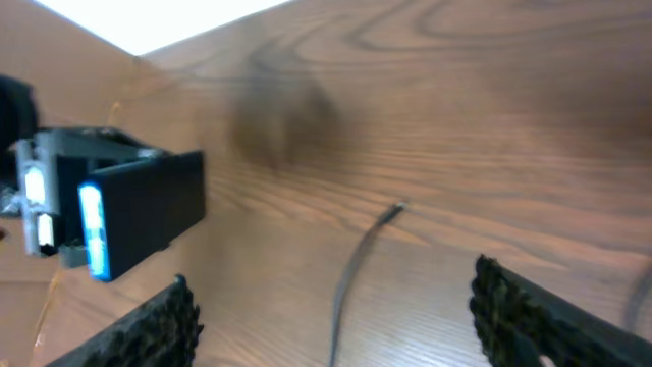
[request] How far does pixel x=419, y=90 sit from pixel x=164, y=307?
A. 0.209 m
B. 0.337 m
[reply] B. 0.337 m
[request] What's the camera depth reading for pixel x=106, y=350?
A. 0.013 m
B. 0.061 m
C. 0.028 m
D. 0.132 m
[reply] B. 0.061 m
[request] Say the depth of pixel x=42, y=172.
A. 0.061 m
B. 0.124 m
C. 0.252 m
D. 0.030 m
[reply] C. 0.252 m
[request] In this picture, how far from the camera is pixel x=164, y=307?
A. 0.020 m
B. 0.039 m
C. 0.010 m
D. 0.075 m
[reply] D. 0.075 m
